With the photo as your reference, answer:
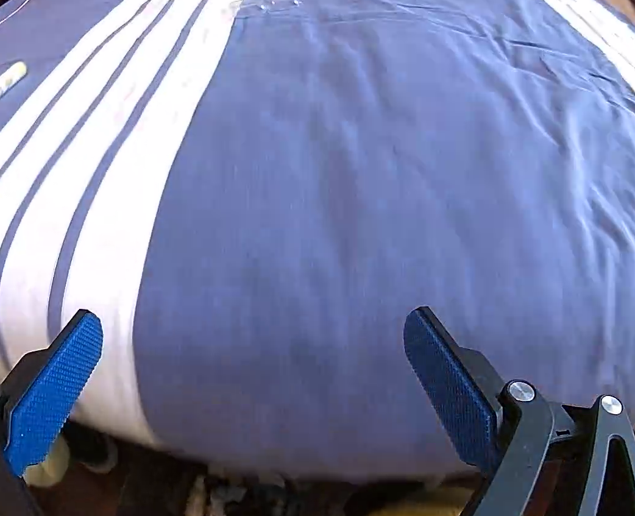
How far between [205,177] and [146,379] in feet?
0.35

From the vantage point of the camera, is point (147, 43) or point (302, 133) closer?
point (302, 133)

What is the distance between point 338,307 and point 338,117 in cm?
11.5

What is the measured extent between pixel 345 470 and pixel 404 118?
0.643 feet

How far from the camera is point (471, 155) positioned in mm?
194

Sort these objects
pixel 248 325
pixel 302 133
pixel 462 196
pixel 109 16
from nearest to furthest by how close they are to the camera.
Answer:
pixel 248 325 → pixel 462 196 → pixel 302 133 → pixel 109 16

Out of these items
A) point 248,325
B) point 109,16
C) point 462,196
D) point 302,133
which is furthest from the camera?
point 109,16

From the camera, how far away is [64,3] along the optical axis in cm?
43.5

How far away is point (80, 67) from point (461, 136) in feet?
1.13

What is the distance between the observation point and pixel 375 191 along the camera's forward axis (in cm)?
18.2

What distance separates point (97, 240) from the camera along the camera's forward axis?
16.8cm

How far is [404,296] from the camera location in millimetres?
159

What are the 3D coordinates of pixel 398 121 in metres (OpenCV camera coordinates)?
(0.050, -0.078, 0.209)

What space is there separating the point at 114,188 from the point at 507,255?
0.21 meters

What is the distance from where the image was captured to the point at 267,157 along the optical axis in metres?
0.19

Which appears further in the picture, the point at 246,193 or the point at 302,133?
the point at 302,133

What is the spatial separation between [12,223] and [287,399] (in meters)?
0.19

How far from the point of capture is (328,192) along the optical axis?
0.18 m

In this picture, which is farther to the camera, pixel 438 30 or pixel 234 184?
pixel 438 30

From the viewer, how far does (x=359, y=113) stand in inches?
8.38

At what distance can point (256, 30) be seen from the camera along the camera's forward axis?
0.29 m

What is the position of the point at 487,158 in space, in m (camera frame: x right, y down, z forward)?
(0.099, -0.053, 0.194)

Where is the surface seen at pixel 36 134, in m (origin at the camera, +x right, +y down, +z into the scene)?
(-0.219, -0.093, 0.224)
